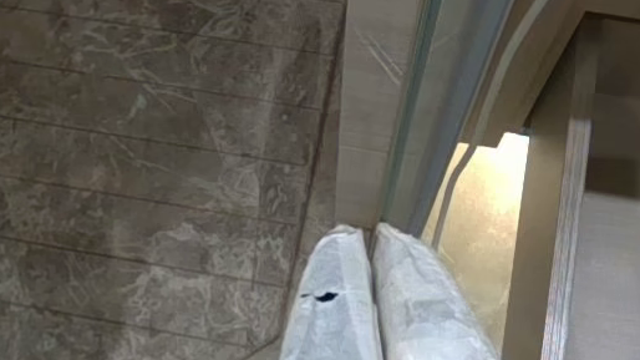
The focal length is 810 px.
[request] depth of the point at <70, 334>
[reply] 83.6 cm
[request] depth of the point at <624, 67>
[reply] 67.4 cm
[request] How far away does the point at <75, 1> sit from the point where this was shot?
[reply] 100.6 cm
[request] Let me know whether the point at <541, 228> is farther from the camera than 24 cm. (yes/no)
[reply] Yes
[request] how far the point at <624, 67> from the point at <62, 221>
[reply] 58.4 cm
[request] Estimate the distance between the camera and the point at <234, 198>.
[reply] 91.2 cm
